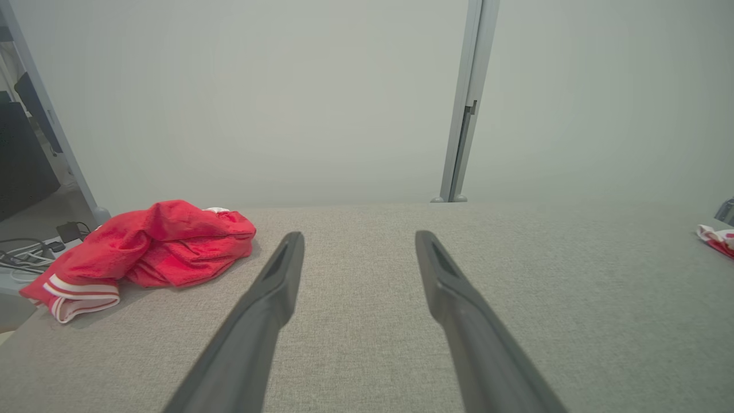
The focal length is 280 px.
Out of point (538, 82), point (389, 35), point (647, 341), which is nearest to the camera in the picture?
point (647, 341)

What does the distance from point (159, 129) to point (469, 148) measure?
30.55 inches

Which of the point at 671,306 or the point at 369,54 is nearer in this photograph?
the point at 671,306

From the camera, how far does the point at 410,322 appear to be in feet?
0.868

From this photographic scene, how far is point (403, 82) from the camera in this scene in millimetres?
652

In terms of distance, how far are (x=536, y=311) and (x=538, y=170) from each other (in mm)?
648

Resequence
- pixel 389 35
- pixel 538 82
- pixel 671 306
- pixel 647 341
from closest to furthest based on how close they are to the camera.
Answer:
pixel 647 341
pixel 671 306
pixel 389 35
pixel 538 82

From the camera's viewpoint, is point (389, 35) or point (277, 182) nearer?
point (389, 35)

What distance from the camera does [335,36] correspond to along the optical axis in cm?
59.8

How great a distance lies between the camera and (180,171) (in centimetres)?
70.8

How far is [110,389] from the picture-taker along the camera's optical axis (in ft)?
0.692

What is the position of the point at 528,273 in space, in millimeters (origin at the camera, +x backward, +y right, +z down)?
(-326, 190, 62)

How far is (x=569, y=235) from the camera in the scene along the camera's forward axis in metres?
0.407

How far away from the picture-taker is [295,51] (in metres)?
0.604

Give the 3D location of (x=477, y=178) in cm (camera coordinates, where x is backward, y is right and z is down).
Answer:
(-79.7, 31.7, -12.2)

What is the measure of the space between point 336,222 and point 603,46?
782mm

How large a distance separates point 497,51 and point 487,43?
0.031 metres

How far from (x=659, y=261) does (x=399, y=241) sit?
353 mm

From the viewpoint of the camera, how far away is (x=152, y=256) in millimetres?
298

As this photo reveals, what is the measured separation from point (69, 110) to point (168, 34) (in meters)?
0.308

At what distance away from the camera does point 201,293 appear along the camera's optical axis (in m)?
0.297

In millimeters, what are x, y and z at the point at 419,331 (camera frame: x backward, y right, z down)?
(-257, 48, 101)
